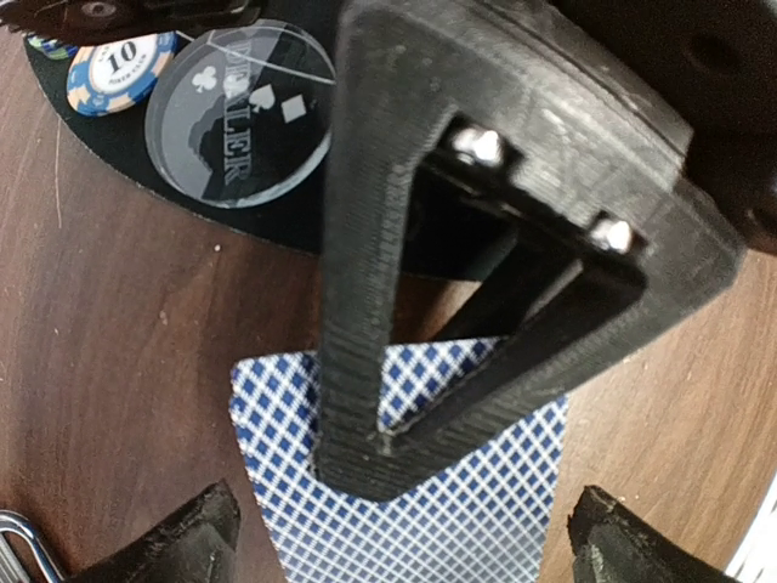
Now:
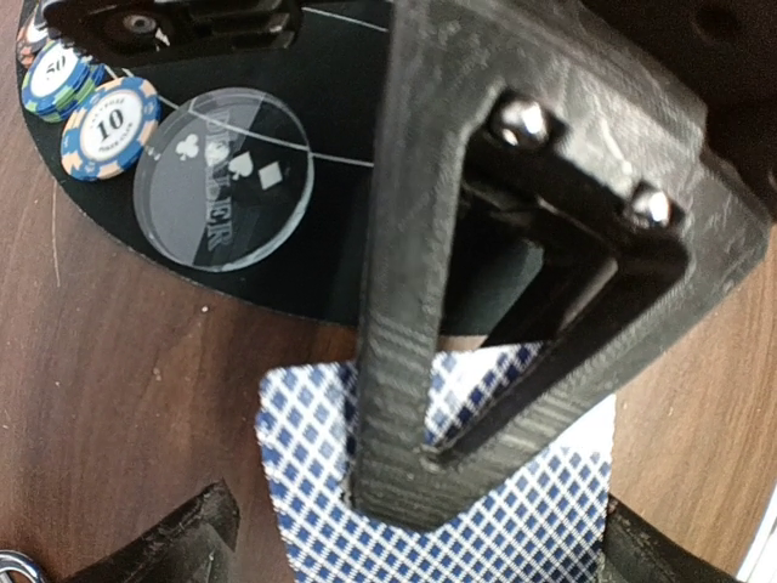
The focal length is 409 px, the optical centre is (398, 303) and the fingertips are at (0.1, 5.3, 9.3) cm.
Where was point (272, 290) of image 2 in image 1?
[290, 229]
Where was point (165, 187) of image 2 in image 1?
[179, 120]
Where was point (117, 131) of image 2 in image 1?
[129, 63]
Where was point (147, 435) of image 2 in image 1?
[151, 384]
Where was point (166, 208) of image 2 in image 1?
[180, 141]
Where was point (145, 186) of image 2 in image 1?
[157, 119]
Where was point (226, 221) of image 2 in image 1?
[244, 154]
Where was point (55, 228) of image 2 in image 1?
[58, 167]
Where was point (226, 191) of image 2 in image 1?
[245, 123]
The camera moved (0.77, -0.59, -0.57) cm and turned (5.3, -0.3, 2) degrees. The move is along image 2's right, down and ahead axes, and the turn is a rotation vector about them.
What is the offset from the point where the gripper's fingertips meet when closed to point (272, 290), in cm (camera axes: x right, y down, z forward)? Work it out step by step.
In image 1: (290, 229)
Lens distortion: small
Without the rotation = (290, 229) rotated by (-5.3, 0.3, -2) degrees = (292, 271)
Disparity in x = 292 - 272 = 20 px
Pixels from centre = 292 - 398 = -106 px
Depth = (focal length · move right - pixels from centre · move ahead) / disparity = (409 · 0.77 - (-106) · (-0.57)) / 20 = (314.93 - 60.42) / 20 = 254.51 / 20 = 12.7 cm
Right of the camera ≈ -4.1 cm
Down from the camera ≈ -0.4 cm
From the fingertips = (right, down, depth) - fingertips = (-4.1, -0.4, 12.7) - (0.1, 5.3, 9.3) = (-4.2, -5.7, 3.4) cm
Would closing now pinch that exact spot? no
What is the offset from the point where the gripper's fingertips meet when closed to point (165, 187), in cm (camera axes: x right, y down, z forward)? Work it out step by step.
In image 1: (179, 120)
Lens distortion: too large to triangulate
Depth ≈ 11.4 cm
Right of the camera ≈ -7.5 cm
Down from the camera ≈ -3.8 cm
From the fingertips = (right, down, depth) - fingertips = (-7.5, -3.8, 11.4) - (0.1, 5.3, 9.3) = (-7.6, -9.1, 2.1) cm
Would closing now pinch that exact spot? no
